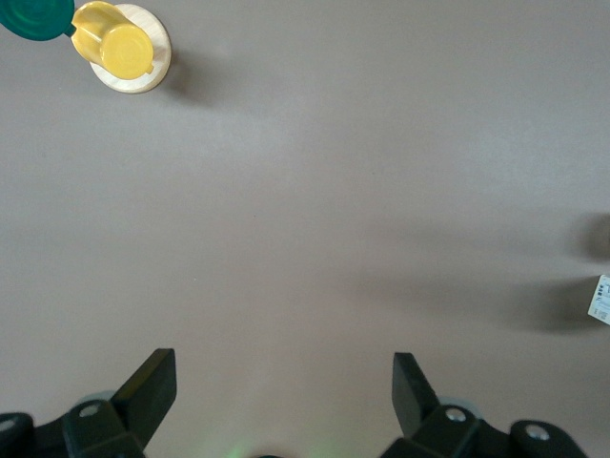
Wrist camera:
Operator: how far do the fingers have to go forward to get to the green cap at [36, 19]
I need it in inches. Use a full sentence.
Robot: Measured along the approach axis, the fingertips are short of the green cap at [36, 19] by 7.6 inches.
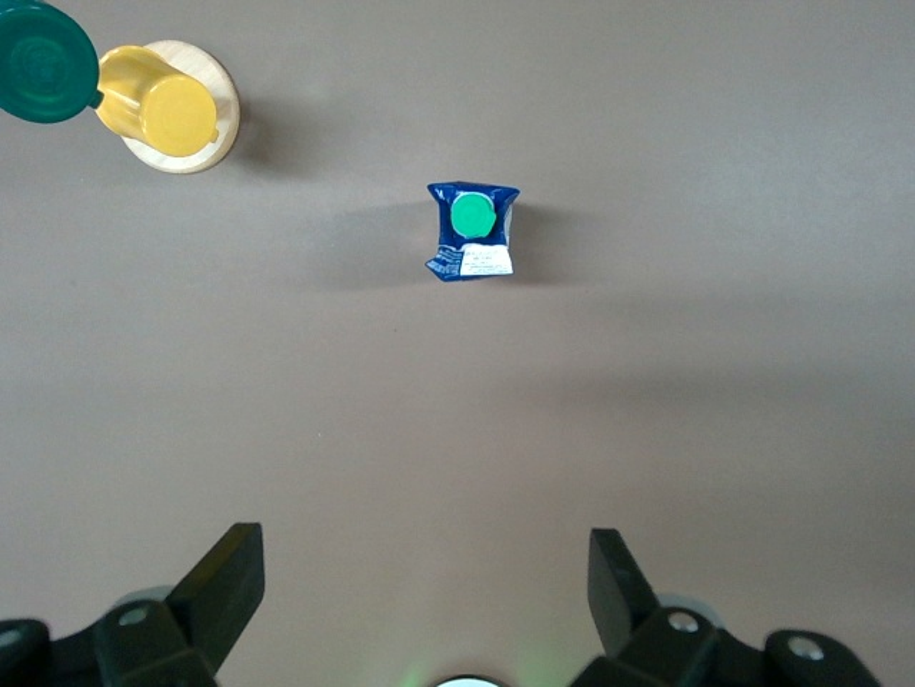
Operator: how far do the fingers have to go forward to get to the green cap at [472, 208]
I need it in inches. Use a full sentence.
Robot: Measured along the approach axis, the fingertips are short of the green cap at [472, 208] by 9.9 inches.
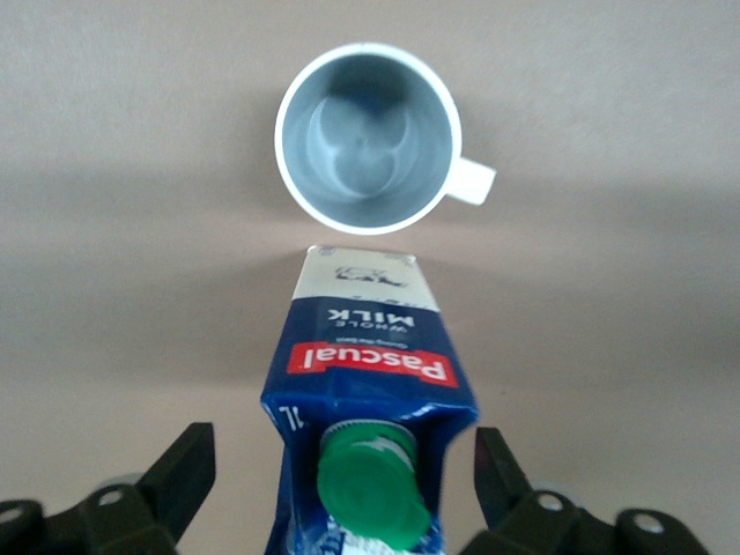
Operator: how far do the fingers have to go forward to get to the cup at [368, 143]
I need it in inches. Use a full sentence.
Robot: Measured along the approach axis, the fingertips are short of the cup at [368, 143] by 5.3 inches.
